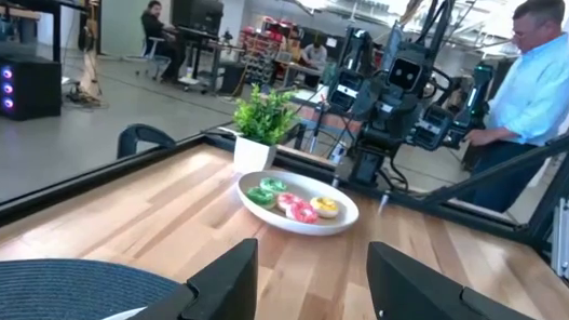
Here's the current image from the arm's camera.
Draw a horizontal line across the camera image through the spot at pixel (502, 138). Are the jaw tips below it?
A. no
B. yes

B

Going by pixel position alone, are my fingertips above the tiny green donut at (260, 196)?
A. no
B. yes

A

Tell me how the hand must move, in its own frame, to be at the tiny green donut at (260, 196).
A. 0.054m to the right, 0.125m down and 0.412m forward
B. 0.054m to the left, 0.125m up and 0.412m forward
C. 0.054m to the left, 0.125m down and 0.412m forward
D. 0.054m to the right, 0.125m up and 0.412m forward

C

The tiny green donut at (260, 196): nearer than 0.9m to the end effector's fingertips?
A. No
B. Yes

B

